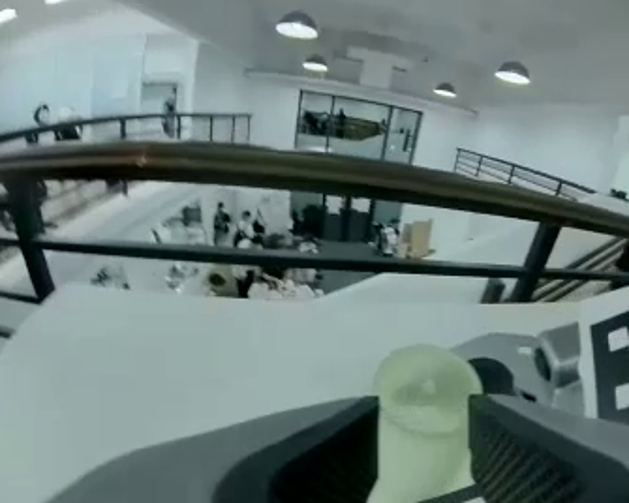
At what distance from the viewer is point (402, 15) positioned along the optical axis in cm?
398.7

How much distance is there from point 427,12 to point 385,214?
519.9 centimetres

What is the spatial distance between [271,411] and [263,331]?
0.15 metres

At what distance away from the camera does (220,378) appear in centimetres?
38.8

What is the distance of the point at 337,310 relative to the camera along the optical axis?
1.744 ft

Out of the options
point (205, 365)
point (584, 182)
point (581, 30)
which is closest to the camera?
point (205, 365)

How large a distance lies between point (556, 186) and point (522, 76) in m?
2.20

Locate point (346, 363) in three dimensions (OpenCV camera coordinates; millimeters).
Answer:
(41, 168, 415)

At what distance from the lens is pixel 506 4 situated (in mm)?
2774

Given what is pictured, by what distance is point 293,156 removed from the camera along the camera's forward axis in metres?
0.55

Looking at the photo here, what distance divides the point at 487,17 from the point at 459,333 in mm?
5344

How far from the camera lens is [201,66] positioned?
15.631ft

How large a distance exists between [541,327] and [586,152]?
5386 mm

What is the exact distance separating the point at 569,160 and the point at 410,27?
392.5cm

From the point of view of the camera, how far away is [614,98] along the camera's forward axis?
8.498 ft

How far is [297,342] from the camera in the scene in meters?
0.45

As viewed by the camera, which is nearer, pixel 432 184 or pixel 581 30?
pixel 432 184

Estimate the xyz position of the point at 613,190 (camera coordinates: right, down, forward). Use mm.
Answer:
(4741, -1144, 2882)

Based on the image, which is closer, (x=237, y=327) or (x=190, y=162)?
(x=237, y=327)

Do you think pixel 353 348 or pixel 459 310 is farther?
pixel 459 310

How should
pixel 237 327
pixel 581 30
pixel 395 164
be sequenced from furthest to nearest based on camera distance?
pixel 581 30, pixel 395 164, pixel 237 327

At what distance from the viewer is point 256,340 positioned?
1.494 ft

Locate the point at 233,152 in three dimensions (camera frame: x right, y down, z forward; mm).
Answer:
(-159, -184, 557)
